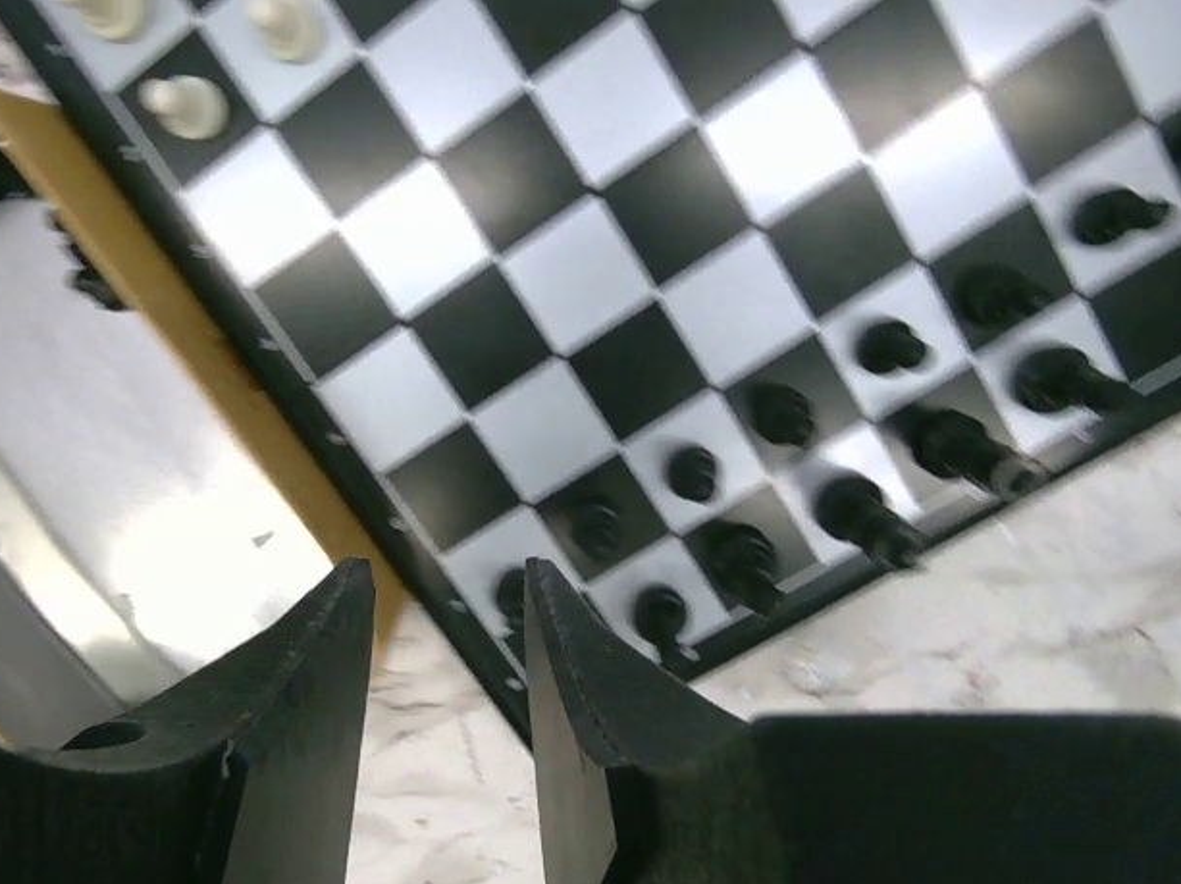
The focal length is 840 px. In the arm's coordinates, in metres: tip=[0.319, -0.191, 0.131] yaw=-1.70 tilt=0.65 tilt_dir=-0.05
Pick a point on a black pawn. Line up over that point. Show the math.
Black pawn: at (1118, 214)
Spot straight below the gripper: (479, 459)
Error right in the picture ≈ 0.167 m
Error up in the picture ≈ 0.067 m
Picture right, in the arm's axes = (cos(yaw), sin(yaw)) = (cos(-1.70), sin(-1.70)) = (-0.129, -0.992)
Picture up, in the arm's axes = (-sin(yaw), cos(yaw)) = (0.992, -0.129)
Move = error right · picture right + error up · picture up = 0.167 · (-0.129, -0.992) + 0.067 · (0.992, -0.129) = (0.045, -0.174) m
Goal = tip + move = (0.319, -0.191) + (0.045, -0.174) = (0.364, -0.365) m
Distance to move = √(0.045² + (-0.174)²) = 0.180 m
Lined up before the move (within 0.02 m)? 0.180 ≥ 0.02, so no
